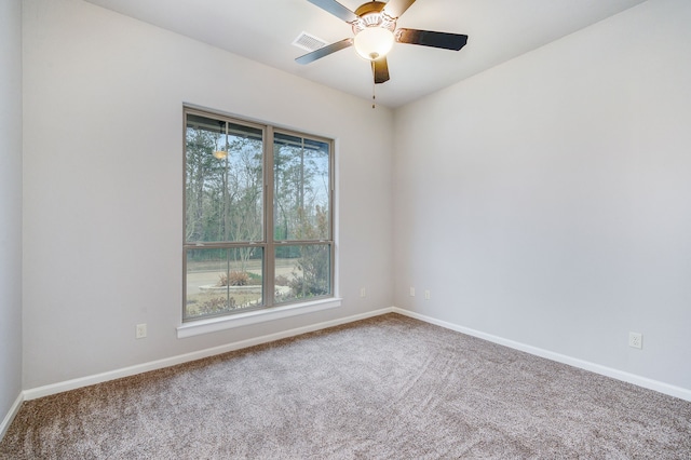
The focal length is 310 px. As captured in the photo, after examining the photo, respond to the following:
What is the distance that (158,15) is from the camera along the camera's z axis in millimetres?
2547

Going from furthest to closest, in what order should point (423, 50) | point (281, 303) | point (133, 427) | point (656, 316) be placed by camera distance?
point (281, 303), point (423, 50), point (656, 316), point (133, 427)

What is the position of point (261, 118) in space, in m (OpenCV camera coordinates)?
(-0.88, -1.18, 3.31)

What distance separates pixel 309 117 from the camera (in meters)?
3.67

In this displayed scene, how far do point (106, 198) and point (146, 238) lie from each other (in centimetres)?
42

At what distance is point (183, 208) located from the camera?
2863 millimetres

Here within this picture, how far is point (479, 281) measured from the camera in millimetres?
3531

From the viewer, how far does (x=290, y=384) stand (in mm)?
2441

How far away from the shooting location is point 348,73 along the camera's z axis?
348cm

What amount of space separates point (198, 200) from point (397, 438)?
2.58 m

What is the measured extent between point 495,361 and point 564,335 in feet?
2.18

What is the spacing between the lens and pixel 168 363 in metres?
2.74

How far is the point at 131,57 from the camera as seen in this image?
2.57 m

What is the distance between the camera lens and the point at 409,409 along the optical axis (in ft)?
6.93

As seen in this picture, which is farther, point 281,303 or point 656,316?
point 281,303

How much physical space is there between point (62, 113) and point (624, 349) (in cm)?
471

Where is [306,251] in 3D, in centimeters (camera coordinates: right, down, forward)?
(-48, 26, 385)

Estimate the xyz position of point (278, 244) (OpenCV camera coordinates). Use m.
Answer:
(-0.77, 0.17, 3.56)

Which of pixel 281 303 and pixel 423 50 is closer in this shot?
pixel 423 50

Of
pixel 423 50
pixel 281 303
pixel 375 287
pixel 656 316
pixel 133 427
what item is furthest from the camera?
pixel 375 287

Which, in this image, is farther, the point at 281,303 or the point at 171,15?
the point at 281,303

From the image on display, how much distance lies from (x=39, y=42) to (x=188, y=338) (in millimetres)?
2515

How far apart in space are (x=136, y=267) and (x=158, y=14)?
2.07 m
